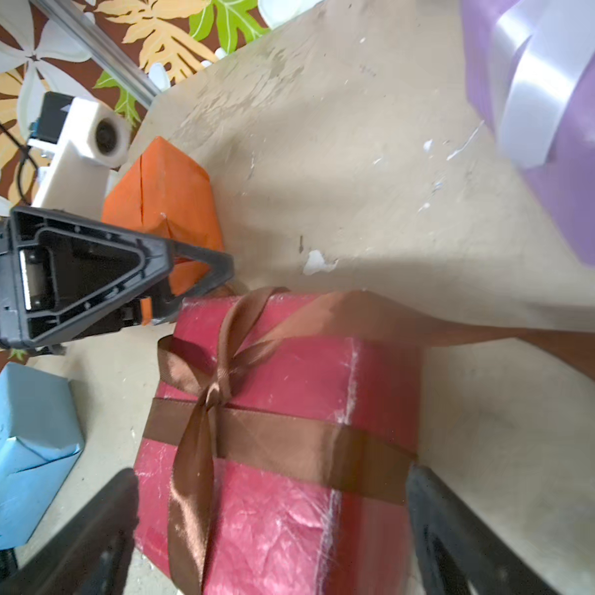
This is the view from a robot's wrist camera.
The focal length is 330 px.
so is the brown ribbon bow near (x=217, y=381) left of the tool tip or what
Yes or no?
yes
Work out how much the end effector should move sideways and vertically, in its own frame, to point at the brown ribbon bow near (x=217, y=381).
left: 2.7 centimetres / down: 2.0 centimetres
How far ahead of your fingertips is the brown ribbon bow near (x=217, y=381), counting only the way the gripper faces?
6.7 centimetres
